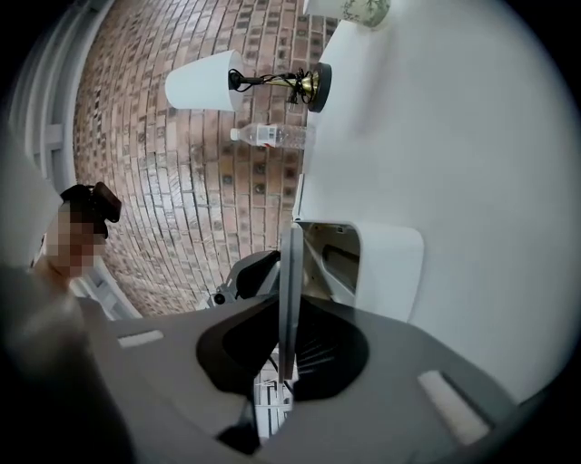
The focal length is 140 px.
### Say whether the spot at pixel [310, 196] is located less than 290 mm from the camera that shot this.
nope

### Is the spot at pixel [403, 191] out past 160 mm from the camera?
nope

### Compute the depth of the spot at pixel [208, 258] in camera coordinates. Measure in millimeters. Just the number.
640

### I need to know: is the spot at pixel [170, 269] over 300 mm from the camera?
yep

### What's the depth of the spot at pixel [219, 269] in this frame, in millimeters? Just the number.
677

